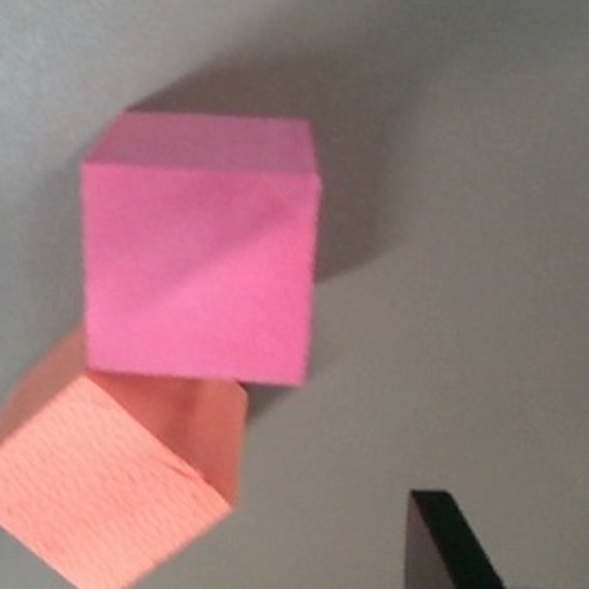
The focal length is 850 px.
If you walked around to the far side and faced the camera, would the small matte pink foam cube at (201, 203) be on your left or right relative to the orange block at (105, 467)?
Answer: left
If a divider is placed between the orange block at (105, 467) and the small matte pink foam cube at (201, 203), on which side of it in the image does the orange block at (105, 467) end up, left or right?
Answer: left
